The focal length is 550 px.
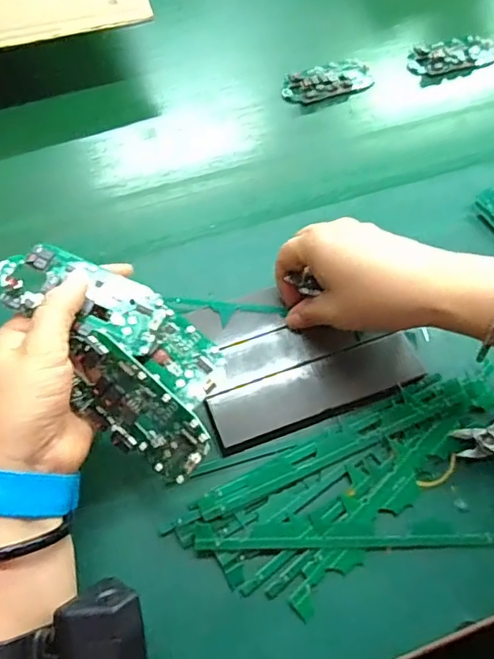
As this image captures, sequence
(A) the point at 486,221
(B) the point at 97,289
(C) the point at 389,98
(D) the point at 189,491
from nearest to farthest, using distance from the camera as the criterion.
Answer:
(B) the point at 97,289, (D) the point at 189,491, (A) the point at 486,221, (C) the point at 389,98

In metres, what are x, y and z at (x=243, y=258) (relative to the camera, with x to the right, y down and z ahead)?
(-0.003, -0.057, 0.432)

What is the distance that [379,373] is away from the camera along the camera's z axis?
1.270ft

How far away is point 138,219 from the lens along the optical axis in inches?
18.10

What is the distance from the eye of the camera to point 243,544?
335 mm

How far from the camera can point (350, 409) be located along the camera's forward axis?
38.0cm

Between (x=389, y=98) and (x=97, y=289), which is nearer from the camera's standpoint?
(x=97, y=289)

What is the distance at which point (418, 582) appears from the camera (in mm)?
343

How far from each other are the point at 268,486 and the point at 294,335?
105 millimetres

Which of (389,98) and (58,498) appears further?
(389,98)

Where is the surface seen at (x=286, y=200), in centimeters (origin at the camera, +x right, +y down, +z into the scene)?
(3.3, -11.4, 47.5)

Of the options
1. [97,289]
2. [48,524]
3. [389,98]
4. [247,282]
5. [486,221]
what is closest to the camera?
[48,524]

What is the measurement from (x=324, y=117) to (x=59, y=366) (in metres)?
0.378

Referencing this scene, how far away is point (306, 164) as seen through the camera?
50.4 cm

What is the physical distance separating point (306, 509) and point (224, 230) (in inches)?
8.74

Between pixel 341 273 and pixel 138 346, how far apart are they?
125 mm

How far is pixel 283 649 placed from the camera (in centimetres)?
32.1

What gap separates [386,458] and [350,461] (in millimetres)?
24

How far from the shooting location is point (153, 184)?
47.9 cm

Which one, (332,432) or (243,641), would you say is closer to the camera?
(243,641)

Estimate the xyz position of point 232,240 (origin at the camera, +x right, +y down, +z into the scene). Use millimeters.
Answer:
(-12, -73, 443)

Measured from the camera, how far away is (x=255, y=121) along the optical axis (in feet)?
1.706

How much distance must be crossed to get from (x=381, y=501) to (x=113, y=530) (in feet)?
0.540
